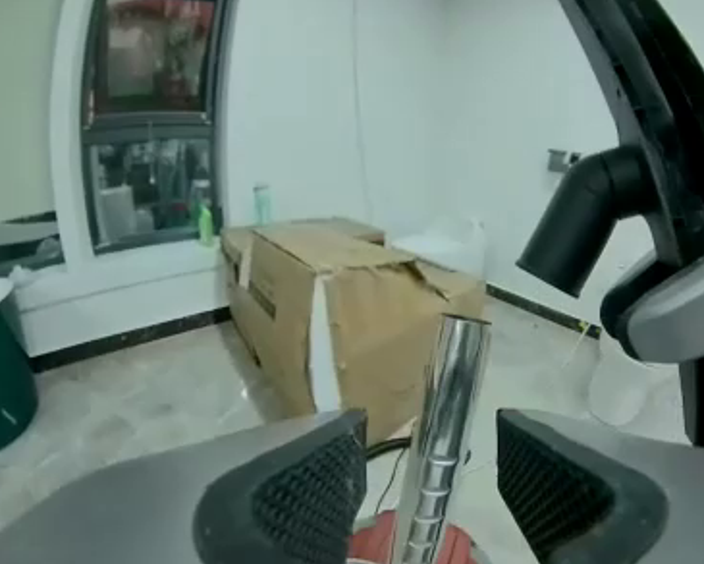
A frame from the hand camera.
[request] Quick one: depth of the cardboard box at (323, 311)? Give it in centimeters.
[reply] I'd say 70.0cm.
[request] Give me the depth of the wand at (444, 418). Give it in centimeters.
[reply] Looks like 13.1cm.
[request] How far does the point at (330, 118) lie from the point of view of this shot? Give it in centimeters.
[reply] I'd say 163.0cm.
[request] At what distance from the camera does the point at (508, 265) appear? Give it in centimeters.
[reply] It's 178.6cm away.
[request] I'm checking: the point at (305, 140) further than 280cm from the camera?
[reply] no
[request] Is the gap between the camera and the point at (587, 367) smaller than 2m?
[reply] yes
